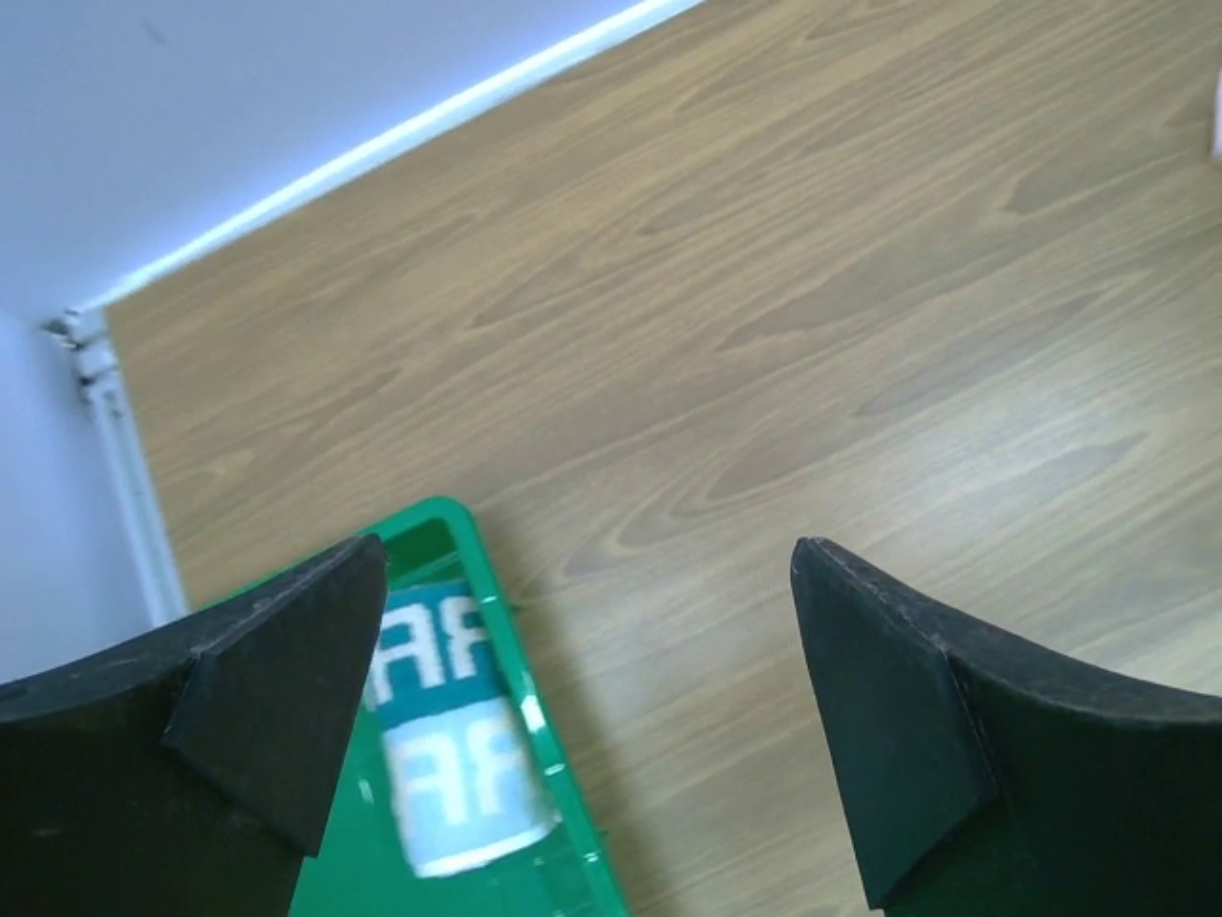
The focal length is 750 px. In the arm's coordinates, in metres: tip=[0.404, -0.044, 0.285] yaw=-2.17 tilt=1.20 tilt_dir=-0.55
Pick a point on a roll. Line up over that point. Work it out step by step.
Roll: pixel (451, 757)
Where the gripper would land: (674, 647)
Error right in the picture ~ -0.098 m
Error up in the picture ~ -0.053 m
Picture right, in the arm's axes = (cos(yaw), sin(yaw)) = (cos(-2.17), sin(-2.17)) = (-0.564, -0.826)
Picture up, in the arm's axes = (-sin(yaw), cos(yaw)) = (0.826, -0.564)
Move = error right * picture right + error up * picture up = -0.098 * (-0.564, -0.826) + (-0.053) * (0.826, -0.564) = (0.011, 0.111) m
Target = tip + move = (0.404, -0.044) + (0.011, 0.111) = (0.415, 0.067) m
Length of the move = sqrt(0.011**2 + 0.111**2) = 0.112 m
Lined up before the move (within 0.02 m)? 0.112 >= 0.02, so no
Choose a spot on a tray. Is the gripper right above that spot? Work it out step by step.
Tray: pixel (493, 598)
Where the gripper would land: (674, 647)
Error right in the picture ~ -0.083 m
Error up in the picture ~ 0.021 m
Picture right, in the arm's axes = (cos(yaw), sin(yaw)) = (cos(-2.17), sin(-2.17)) = (-0.564, -0.826)
Picture up, in the arm's axes = (-sin(yaw), cos(yaw)) = (0.826, -0.564)
Move = error right * picture right + error up * picture up = -0.083 * (-0.564, -0.826) + 0.021 * (0.826, -0.564) = (0.064, 0.057) m
Target = tip + move = (0.404, -0.044) + (0.064, 0.057) = (0.468, 0.013) m
Length of the move = sqrt(0.064**2 + 0.057**2) = 0.086 m
Lined up (within 0.02 m)? 0.086 >= 0.02, so no
